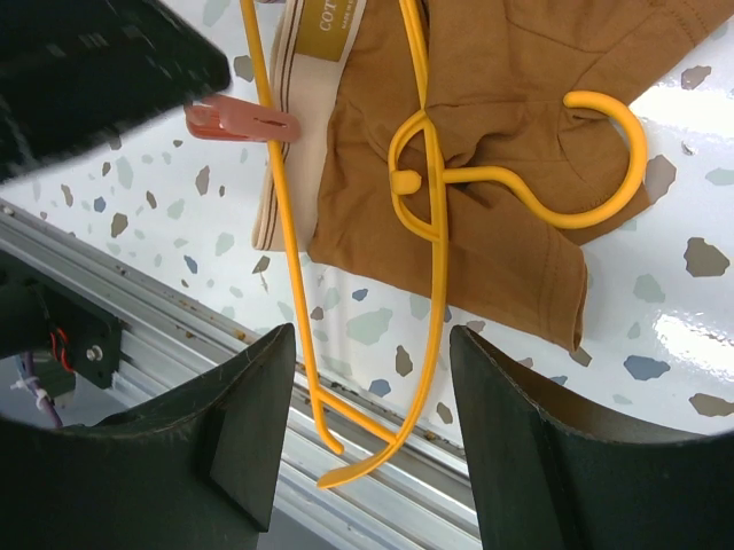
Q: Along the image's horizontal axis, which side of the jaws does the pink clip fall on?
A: Left
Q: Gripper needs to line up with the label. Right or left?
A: Left
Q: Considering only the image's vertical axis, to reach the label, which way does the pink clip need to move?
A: Up
